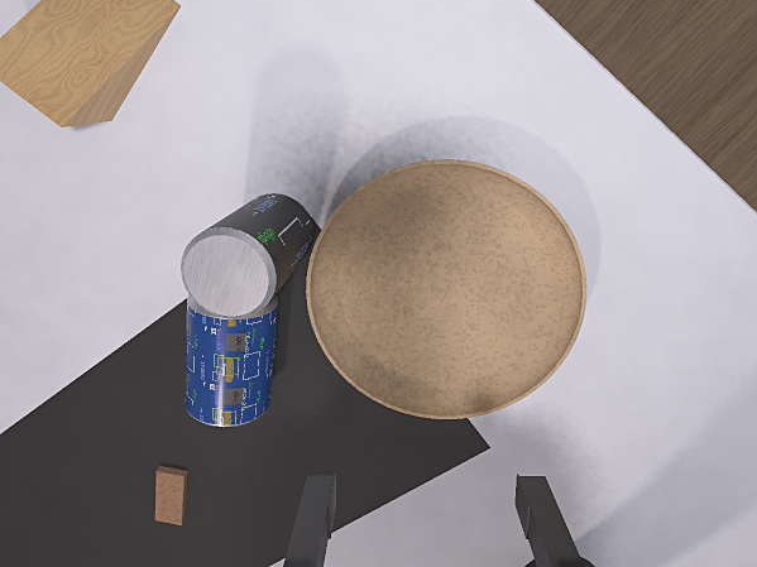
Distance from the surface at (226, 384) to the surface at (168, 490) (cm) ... 20.9
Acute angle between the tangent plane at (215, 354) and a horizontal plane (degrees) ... 0
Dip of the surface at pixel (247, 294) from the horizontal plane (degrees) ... 0
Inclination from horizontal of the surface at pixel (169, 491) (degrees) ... 0
